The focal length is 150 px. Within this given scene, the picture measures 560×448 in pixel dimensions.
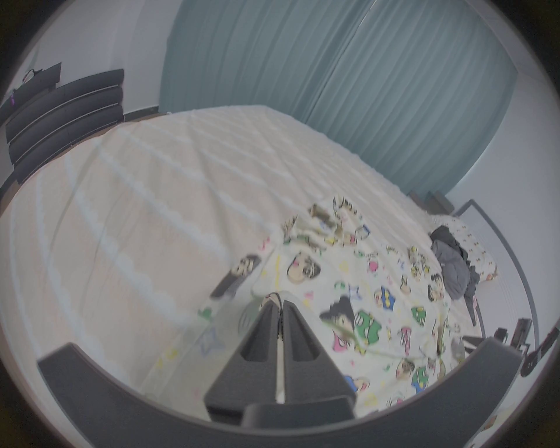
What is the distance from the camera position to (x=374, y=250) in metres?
0.278

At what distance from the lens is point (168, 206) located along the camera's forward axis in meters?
0.164

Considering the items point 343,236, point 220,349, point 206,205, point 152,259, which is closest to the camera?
point 220,349

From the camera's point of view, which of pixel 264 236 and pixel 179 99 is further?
pixel 179 99

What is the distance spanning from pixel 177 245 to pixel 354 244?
0.276 metres

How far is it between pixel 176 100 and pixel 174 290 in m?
1.972

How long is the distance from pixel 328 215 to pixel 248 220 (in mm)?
133

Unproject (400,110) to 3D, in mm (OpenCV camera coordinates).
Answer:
(994, -929, 835)

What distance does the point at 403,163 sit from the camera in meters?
1.113

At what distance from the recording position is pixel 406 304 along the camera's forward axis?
0.216 meters

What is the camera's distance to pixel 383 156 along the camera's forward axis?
3.733ft

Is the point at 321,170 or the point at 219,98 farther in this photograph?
the point at 219,98

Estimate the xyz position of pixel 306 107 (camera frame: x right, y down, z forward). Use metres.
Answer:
(0.229, -0.951, 1.036)

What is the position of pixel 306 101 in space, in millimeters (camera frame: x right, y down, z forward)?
(227, -984, 1008)

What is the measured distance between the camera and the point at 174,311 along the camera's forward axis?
0.103 meters

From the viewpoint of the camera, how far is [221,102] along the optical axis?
112.7cm

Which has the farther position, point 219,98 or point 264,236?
point 219,98

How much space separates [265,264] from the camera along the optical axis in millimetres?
167

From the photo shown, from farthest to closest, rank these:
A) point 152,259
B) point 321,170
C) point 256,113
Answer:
point 256,113, point 321,170, point 152,259

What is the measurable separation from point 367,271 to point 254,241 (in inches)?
7.75

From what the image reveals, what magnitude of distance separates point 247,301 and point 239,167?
24.1 centimetres

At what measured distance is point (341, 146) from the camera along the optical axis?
0.935m

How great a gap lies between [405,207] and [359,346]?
2.814 feet
